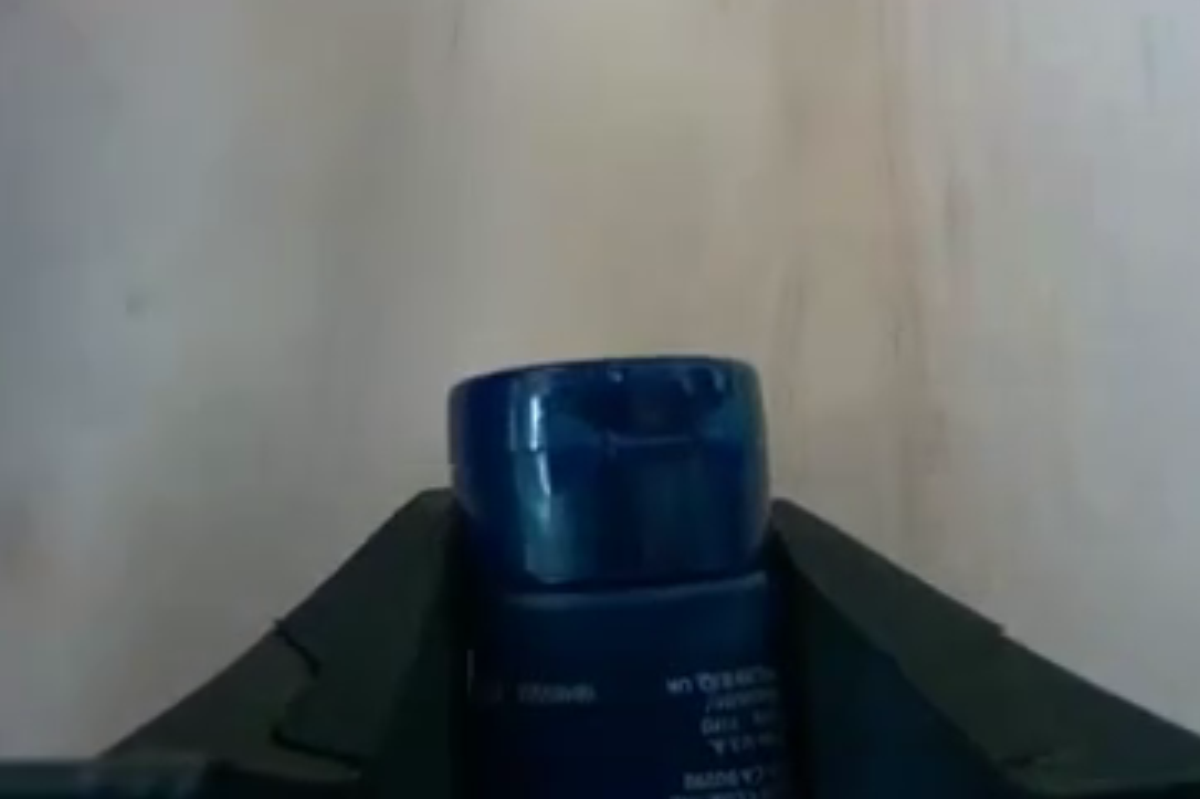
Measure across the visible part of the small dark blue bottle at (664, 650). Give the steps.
Real size ≈ 2.5 cm
Edge pixels: (473, 654), (778, 648)
Apparent size = sqrt((778 - 473)^2 + (654 - 648)^2) = 305 px
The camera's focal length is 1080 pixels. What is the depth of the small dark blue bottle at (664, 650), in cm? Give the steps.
Distance from the camera = focal length * real size / apparent size = 1080 * 2.5 / 305 = 8.9 cm
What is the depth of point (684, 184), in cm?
12.7
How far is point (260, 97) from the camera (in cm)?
12.9
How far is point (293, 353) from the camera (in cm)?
12.1
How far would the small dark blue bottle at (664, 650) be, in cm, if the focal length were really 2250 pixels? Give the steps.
Distance from the camera = focal length * real size / apparent size = 2250 * 2.5 / 305 = 18.4 cm
